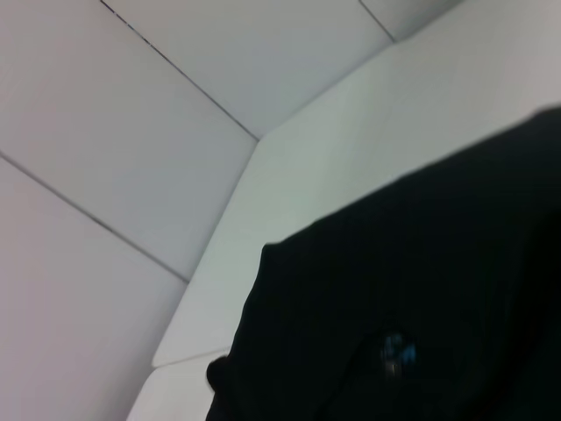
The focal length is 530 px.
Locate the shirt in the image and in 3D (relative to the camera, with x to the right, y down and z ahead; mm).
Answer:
[421, 281], at (124, 63, 487)

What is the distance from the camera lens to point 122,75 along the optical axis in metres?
1.01

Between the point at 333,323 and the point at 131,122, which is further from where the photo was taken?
the point at 131,122

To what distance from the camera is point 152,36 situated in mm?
1051

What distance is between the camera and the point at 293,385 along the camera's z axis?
53.6 centimetres

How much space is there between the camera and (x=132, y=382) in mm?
865

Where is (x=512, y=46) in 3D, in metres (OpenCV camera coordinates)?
(0.268, -0.197, 0.634)

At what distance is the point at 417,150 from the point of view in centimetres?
64.4

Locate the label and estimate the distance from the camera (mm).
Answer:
(396, 352), 453 mm

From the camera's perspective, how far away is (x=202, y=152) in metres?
1.08

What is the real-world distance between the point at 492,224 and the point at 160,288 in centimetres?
63.6

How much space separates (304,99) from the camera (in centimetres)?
108.4

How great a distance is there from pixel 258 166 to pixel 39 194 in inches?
16.11

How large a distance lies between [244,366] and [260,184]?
43.7 centimetres

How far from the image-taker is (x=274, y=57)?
1.03 meters

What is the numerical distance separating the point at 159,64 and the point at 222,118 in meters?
0.17

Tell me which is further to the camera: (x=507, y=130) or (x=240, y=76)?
(x=240, y=76)

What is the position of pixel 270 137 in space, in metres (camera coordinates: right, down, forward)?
(-0.033, -0.162, 1.142)

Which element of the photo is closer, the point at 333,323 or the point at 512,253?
the point at 512,253
